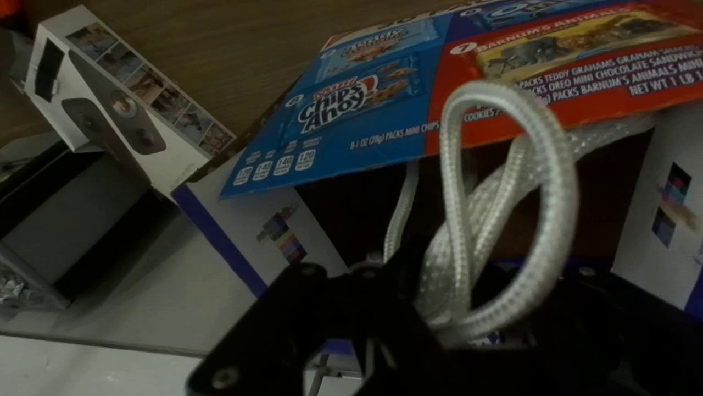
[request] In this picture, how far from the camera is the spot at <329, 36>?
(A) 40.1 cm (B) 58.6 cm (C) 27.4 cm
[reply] A
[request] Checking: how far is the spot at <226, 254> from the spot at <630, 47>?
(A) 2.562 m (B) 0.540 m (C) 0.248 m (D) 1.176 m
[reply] C
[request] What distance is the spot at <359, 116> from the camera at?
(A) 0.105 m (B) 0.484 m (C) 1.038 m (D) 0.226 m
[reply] D
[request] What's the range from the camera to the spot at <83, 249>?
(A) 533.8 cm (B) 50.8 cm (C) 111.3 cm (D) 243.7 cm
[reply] B
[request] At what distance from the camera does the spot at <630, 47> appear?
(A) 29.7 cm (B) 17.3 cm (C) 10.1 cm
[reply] B
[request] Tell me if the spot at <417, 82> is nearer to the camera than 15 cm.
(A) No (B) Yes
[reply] A
